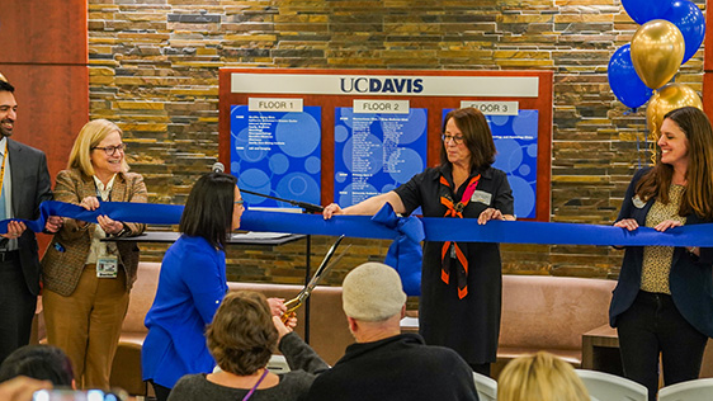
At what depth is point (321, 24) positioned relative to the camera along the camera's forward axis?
6.66 metres

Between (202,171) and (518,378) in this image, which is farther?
(202,171)

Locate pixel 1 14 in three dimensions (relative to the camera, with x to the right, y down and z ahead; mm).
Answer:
(-2870, -1505, 7006)

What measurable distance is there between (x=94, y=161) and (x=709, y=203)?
3.40 meters

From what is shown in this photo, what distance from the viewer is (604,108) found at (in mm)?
6392

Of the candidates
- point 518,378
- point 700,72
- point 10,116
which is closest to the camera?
point 518,378

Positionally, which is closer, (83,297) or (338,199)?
(83,297)

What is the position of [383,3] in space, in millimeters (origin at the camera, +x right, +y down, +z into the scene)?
(209, -1510, 6572)

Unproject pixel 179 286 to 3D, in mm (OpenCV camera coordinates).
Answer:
(-768, 372, 3744)

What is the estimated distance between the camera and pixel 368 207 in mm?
4785

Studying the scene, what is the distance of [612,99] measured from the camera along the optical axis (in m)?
6.38

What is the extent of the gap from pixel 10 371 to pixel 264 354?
3.17 feet

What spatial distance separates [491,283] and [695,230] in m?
1.03

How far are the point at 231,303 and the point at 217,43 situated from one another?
166 inches

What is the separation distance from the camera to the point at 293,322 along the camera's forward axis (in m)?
3.54

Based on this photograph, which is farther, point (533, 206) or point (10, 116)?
point (533, 206)

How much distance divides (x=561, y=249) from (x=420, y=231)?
2396 mm

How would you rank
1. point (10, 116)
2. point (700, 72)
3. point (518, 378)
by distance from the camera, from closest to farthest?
point (518, 378) < point (10, 116) < point (700, 72)

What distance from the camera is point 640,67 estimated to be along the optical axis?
5152mm

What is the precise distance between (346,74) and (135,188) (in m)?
2.12

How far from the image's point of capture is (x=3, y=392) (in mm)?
1344

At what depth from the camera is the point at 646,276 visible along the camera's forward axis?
13.4ft

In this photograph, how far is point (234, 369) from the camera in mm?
2896
